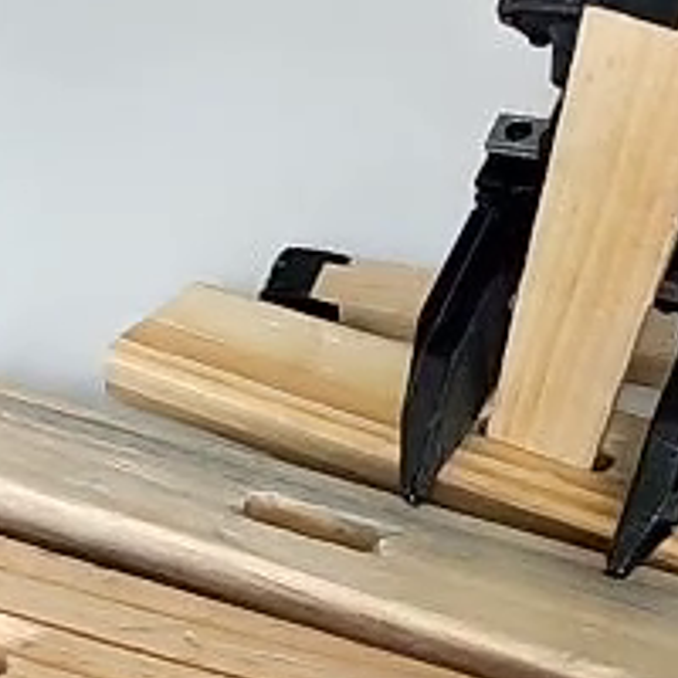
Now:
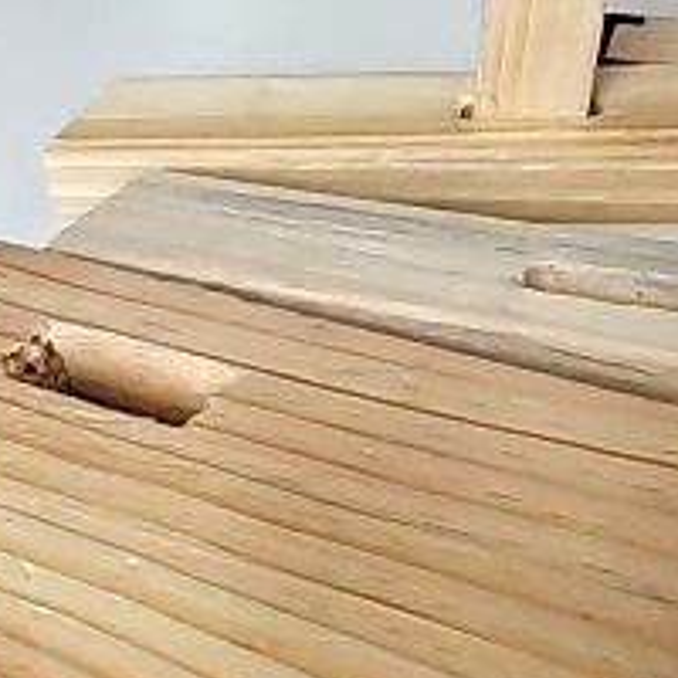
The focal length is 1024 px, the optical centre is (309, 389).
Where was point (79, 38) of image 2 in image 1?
out of view
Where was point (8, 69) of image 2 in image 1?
out of view
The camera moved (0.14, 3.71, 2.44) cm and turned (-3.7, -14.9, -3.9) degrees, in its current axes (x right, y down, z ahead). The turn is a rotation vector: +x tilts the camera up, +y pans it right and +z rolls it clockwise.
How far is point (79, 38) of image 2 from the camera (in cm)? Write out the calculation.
Same point in image 1: out of view, so can't triangulate
Estimated depth ≈ 33.4 cm
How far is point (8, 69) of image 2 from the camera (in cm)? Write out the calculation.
Same point in image 1: out of view, so can't triangulate
Estimated depth ≈ 32.4 cm
